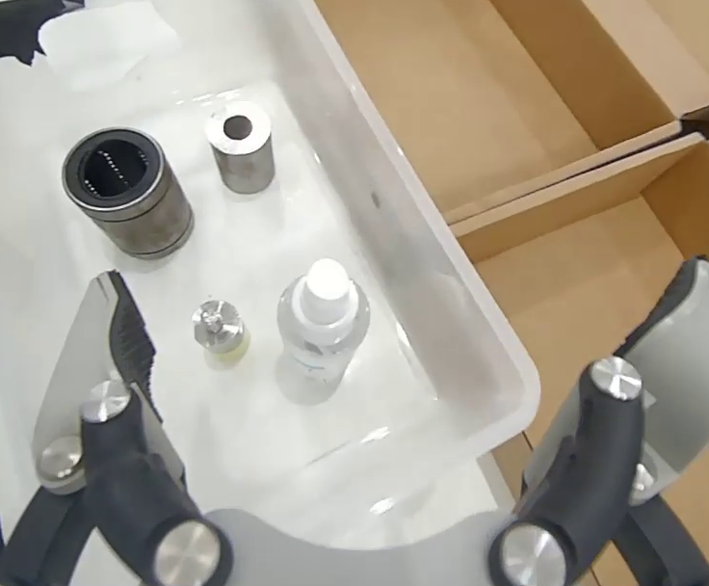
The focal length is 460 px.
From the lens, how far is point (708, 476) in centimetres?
27.9

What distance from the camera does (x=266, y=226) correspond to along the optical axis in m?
0.306

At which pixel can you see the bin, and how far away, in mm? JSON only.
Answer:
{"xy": [377, 177], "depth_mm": 243}

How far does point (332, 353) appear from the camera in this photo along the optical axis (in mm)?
193

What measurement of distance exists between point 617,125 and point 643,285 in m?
0.121

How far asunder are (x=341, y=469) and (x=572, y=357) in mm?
160

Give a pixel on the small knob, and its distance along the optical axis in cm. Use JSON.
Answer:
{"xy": [219, 328], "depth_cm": 24.1}

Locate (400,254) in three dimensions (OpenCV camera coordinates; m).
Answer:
(0.025, -0.022, 0.258)

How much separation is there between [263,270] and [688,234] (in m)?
0.302

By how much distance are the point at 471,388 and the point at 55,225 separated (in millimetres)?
268

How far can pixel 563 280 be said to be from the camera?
0.308 meters

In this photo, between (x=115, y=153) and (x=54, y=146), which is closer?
(x=115, y=153)

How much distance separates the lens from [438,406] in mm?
280

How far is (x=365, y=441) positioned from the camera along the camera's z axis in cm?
27.7

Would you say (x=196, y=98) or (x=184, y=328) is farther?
(x=196, y=98)

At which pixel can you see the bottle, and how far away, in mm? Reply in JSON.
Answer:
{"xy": [321, 331], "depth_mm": 178}

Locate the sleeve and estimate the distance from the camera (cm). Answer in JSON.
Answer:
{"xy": [241, 151], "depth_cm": 26.3}

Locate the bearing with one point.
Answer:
(127, 192)

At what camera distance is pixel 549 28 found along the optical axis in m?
0.336

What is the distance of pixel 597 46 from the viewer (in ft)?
0.999

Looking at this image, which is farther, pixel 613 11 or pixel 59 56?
pixel 613 11

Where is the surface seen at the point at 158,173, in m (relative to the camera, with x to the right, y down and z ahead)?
(-0.100, -0.061, 0.233)
